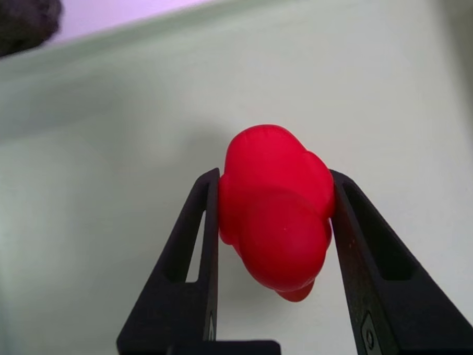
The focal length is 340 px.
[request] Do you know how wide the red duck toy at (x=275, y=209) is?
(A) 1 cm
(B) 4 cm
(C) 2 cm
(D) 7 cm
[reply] (B)
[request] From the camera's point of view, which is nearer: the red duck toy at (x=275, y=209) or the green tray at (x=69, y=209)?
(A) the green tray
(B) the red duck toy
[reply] (B)
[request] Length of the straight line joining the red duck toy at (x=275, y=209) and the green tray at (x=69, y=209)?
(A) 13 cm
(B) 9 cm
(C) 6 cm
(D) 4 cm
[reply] (A)
